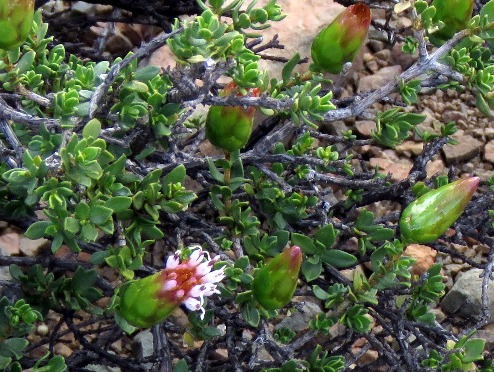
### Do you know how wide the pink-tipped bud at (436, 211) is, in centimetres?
0.9 centimetres

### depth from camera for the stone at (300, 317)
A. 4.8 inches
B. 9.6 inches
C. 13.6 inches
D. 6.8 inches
B

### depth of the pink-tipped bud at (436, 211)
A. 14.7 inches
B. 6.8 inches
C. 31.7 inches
B

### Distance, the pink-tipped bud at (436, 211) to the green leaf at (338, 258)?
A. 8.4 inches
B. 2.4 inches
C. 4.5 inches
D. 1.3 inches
D

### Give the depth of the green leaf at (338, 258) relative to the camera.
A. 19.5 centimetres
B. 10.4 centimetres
A

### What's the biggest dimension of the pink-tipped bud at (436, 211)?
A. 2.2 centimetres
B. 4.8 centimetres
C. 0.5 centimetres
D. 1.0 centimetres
A

